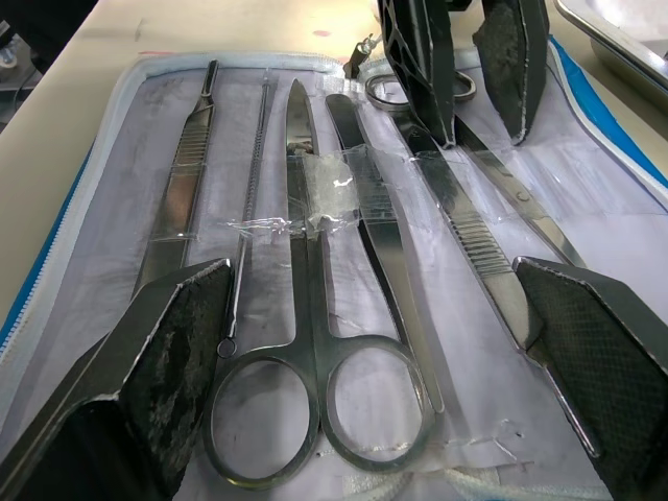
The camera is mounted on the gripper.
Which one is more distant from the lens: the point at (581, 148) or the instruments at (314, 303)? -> The farther one is the point at (581, 148).
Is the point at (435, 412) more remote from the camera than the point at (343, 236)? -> No.
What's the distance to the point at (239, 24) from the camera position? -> Approximately 20.7cm.
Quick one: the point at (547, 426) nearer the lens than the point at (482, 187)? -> Yes.
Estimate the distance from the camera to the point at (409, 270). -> Roughly 10.4cm from the viewpoint.
